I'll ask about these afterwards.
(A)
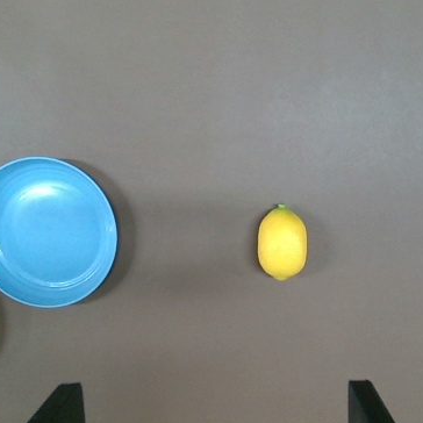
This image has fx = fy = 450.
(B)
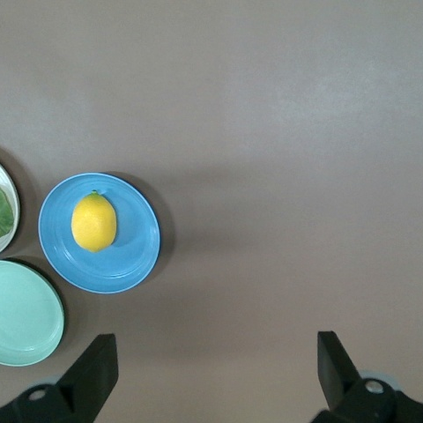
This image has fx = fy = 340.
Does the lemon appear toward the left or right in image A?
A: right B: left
A: right
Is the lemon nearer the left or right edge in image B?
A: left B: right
A: left
